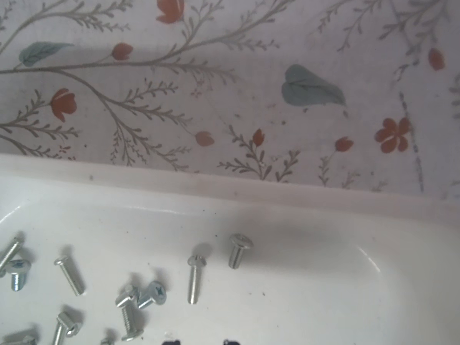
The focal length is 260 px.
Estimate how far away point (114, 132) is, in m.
0.143
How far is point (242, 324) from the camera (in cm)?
13.9
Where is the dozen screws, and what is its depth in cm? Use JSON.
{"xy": [69, 275], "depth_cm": 14.5}
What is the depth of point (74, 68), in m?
0.144
